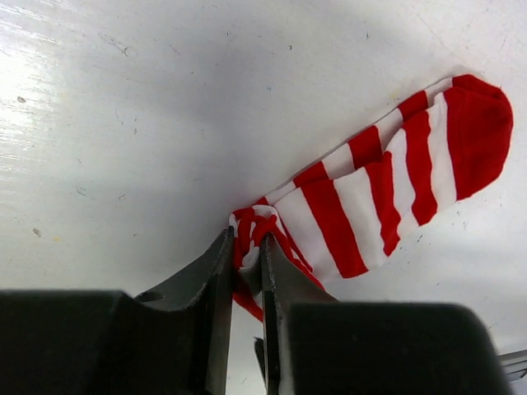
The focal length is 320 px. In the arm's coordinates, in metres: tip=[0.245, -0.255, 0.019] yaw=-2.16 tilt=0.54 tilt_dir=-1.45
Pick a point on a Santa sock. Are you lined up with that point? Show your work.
Santa sock: pixel (342, 214)
Going straight down, the gripper lands at: (249, 237)
Offset right in the image ≈ 0.050 m
Offset up in the image ≈ 0.003 m
Image right, in the arm's axes = (cos(yaw), sin(yaw)) = (cos(-2.16), sin(-2.16)) = (-0.556, -0.831)
Image up, in the arm's axes = (-sin(yaw), cos(yaw)) = (0.831, -0.556)
Move = offset right × image right + offset up × image up = 0.050 × (-0.556, -0.831) + 0.003 × (0.831, -0.556) = (-0.025, -0.043) m
New position = tip + move = (0.245, -0.255) + (-0.025, -0.043) = (0.220, -0.298) m
Length of the move = √((-0.025)² + (-0.043)²) = 0.050 m
Lined up (within 0.02 m)? 0.050 ≥ 0.02, so no
